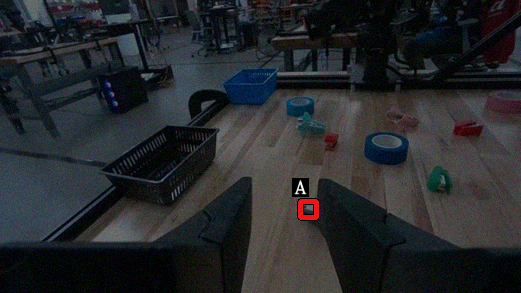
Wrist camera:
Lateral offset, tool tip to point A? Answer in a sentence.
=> Measured left/right from the fingertips, point A sits 1.7 inches right.
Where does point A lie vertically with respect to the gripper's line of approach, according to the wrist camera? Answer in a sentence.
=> In the eye-in-hand camera, the up/down gap between the gripper's aim and point A is 4.7 inches down.
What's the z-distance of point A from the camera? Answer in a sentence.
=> Judging by eye, point A is 12.3 inches from the camera.
